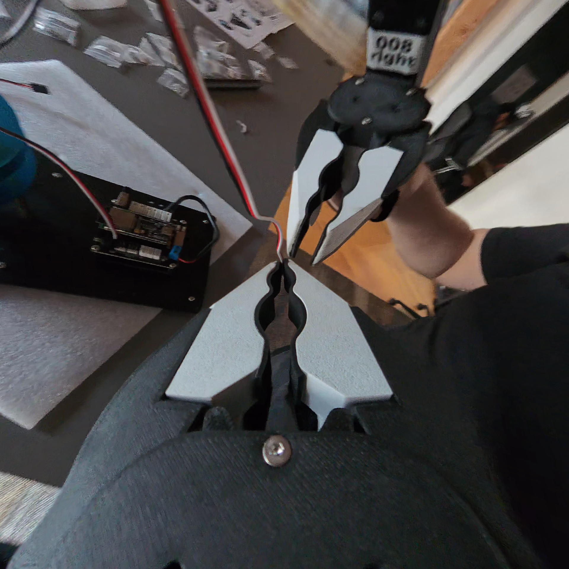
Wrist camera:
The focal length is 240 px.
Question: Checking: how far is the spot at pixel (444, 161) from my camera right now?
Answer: 266.3 cm

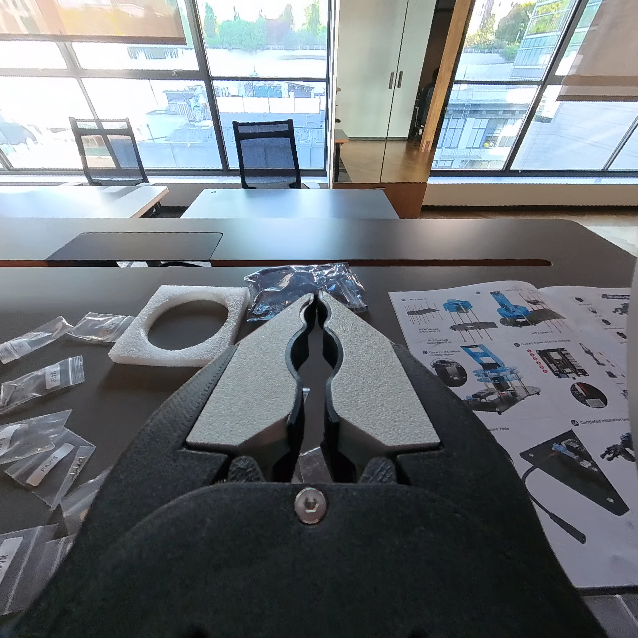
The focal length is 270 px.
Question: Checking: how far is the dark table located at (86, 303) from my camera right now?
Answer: 34.0 cm

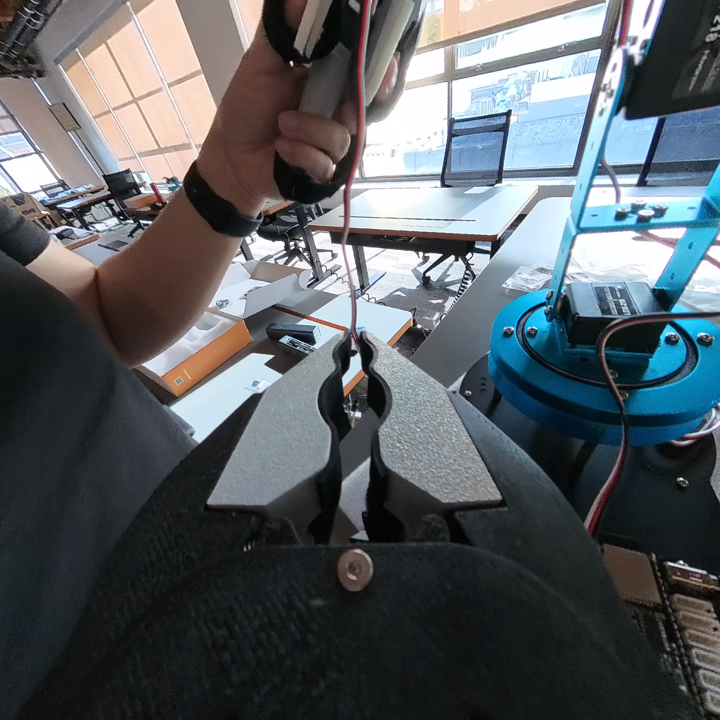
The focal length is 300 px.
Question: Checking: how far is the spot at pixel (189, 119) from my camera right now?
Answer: 494.1 cm

